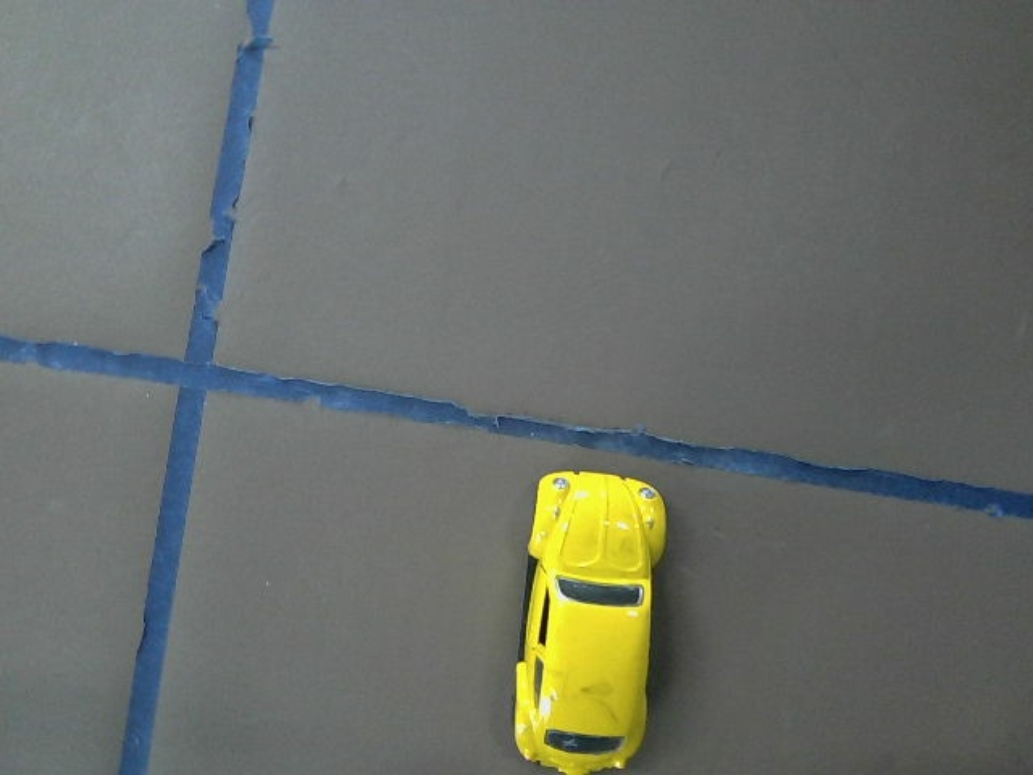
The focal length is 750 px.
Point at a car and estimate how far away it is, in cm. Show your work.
Location: (598, 541)
Endpoints: (523, 616), (648, 630)
Apparent span = sqrt((648 - 523)^2 + (630 - 616)^2) = 126 px
True span: about 4.6 cm
Depth = focal length * true span / apparent span = 750 * 4.6 / 126 = 27.4 cm
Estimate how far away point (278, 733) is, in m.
0.278
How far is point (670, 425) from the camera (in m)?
0.290
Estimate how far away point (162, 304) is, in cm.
28.1
